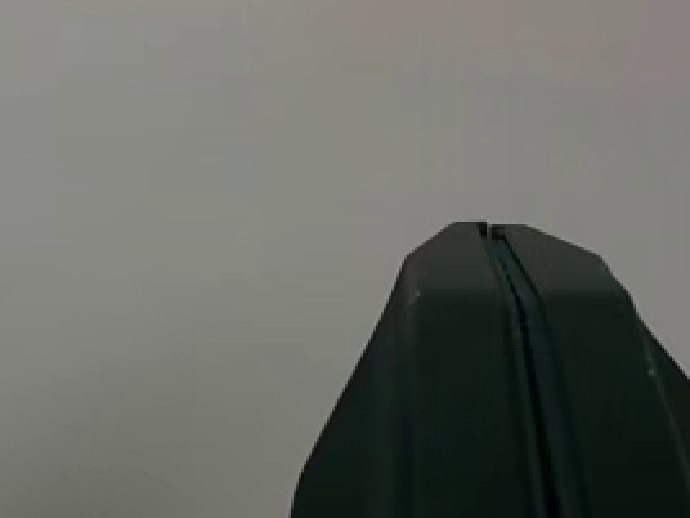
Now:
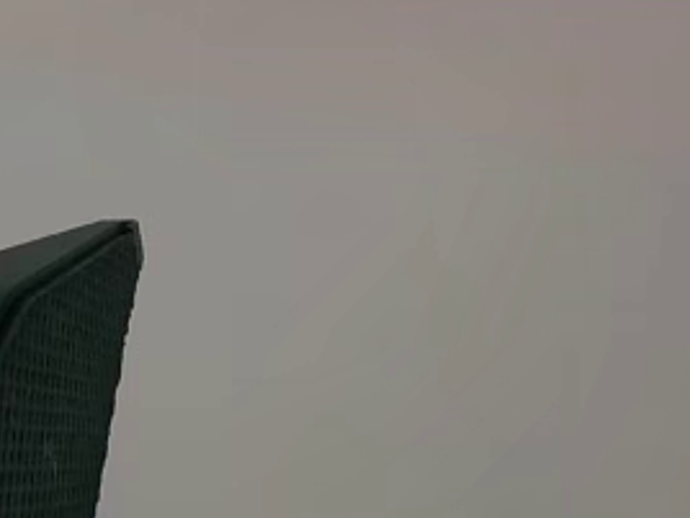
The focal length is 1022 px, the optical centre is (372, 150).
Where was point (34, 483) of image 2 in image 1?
on the gripper
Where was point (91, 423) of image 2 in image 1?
on the gripper
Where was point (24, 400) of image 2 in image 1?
on the gripper
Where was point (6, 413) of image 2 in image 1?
on the gripper
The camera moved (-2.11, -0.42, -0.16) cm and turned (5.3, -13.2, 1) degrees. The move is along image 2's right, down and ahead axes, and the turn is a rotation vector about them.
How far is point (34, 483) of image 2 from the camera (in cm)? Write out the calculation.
In image 1: it moves with the camera, so can't triangulate
Estimated depth ≈ 7.4 cm
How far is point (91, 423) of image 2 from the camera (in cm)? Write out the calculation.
In image 1: it moves with the camera, so can't triangulate
Estimated depth ≈ 8.8 cm
